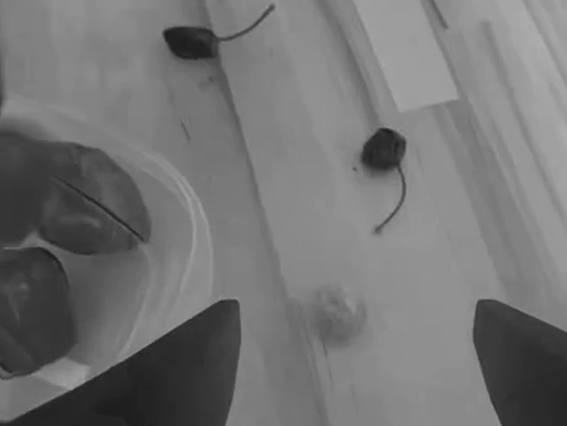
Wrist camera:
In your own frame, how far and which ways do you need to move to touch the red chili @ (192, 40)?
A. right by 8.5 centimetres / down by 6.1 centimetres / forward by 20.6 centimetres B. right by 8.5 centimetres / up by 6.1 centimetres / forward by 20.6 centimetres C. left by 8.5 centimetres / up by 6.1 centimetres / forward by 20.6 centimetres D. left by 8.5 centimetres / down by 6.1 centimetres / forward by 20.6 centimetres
C

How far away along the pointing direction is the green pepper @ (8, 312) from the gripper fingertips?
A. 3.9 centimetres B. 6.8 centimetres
B

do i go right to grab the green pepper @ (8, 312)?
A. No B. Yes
A

